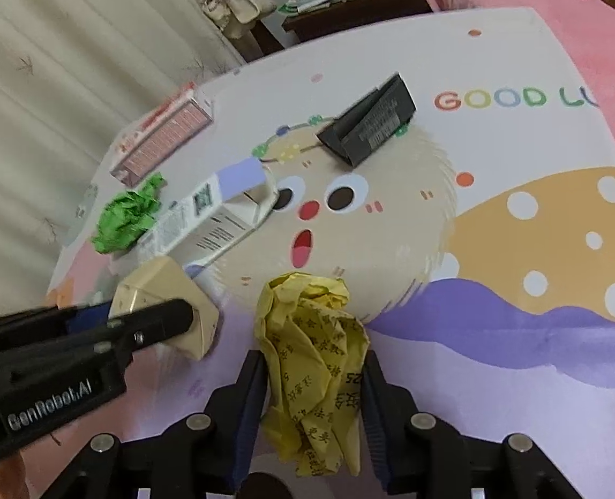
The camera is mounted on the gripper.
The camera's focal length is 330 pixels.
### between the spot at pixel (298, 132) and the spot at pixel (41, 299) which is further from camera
the spot at pixel (41, 299)

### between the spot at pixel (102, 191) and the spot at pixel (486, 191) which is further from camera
the spot at pixel (102, 191)

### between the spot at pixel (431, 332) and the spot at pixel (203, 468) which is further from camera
the spot at pixel (431, 332)

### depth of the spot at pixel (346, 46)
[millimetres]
279 mm

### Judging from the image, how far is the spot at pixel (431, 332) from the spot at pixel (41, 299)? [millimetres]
634 mm

